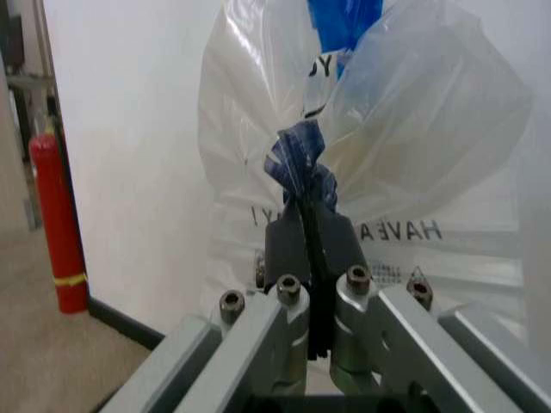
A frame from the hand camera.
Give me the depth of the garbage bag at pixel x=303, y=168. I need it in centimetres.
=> approx. 13.1 centimetres
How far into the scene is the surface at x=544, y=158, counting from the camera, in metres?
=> approx. 0.335 metres
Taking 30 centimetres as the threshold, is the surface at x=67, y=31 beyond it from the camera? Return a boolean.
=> true
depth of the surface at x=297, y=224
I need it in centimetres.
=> approx. 11.8 centimetres
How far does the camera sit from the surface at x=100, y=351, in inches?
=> approx. 33.0 inches
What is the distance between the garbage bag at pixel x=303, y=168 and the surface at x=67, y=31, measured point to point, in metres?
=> approx. 0.888 metres
